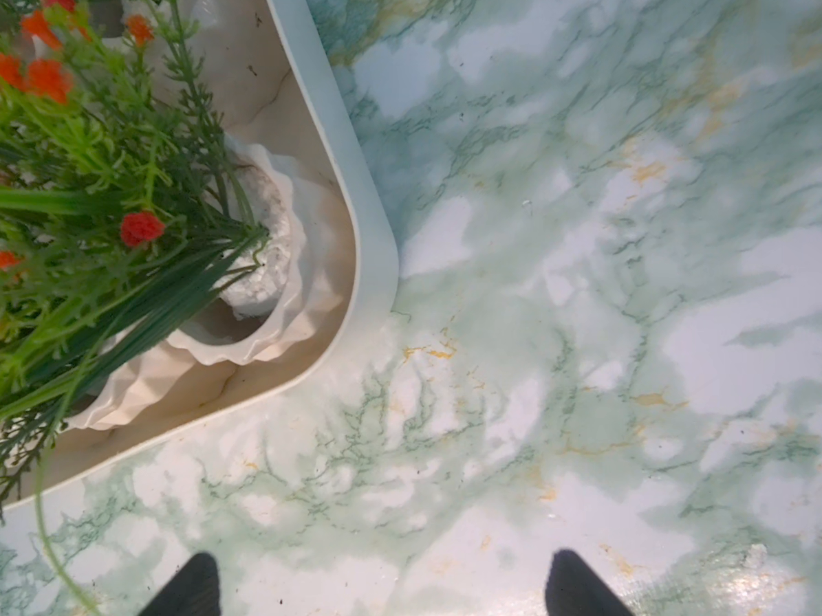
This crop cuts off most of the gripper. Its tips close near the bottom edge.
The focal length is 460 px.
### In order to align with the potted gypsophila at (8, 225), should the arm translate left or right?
Should be left.

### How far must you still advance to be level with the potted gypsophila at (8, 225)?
Approx. 59 millimetres.

